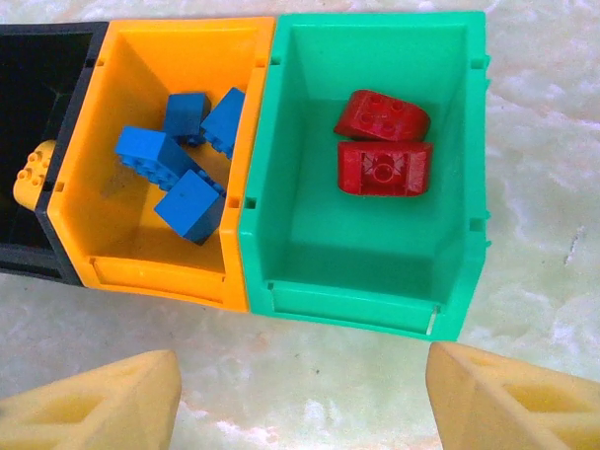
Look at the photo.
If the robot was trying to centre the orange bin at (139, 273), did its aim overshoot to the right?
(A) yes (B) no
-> (A)
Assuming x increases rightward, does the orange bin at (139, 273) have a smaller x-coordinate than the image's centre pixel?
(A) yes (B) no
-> (A)
